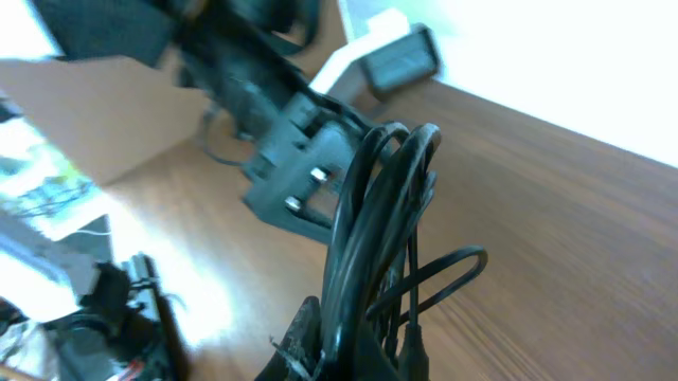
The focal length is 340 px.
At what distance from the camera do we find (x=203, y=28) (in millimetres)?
215

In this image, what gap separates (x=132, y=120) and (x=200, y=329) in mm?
582

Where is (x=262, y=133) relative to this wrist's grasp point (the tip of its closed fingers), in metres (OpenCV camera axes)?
(-0.046, -0.070, 0.120)

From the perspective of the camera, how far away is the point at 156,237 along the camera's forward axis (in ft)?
2.226

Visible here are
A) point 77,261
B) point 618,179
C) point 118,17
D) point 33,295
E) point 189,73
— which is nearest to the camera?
point 118,17

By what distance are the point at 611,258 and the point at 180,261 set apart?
2.153ft

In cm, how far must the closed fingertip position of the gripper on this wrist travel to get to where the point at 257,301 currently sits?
45.8

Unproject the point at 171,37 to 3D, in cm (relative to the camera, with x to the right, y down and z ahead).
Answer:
(-9.7, -9.0, 20.1)

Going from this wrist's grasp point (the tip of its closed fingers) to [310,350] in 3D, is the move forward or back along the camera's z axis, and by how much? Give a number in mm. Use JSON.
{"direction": "back", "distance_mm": 30}

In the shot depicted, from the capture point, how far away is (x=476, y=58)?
2.310 feet

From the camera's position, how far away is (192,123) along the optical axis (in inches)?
36.40

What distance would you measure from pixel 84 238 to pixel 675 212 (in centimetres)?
251.6

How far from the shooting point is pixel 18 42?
18.9 centimetres

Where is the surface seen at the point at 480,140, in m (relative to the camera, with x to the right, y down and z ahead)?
(0.272, -0.094, 0.647)

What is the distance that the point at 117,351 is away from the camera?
42.3 centimetres

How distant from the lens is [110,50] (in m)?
0.197

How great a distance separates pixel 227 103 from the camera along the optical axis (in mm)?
222

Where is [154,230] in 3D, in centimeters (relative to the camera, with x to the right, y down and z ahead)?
(-37.0, 8.2, 69.6)

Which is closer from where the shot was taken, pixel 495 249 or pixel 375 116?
pixel 495 249

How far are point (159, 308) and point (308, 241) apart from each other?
0.263 metres

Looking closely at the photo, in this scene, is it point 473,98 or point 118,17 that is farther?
point 473,98

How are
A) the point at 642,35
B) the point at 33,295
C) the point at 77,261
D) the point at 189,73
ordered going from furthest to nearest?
the point at 642,35 > the point at 77,261 > the point at 33,295 > the point at 189,73

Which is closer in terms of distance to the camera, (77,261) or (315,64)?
(77,261)

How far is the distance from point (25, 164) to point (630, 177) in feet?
8.979

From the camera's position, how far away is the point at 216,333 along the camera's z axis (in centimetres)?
49.6

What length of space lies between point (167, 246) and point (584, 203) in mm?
706

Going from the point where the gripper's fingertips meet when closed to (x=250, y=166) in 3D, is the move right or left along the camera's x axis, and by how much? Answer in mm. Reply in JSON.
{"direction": "left", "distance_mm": 48}
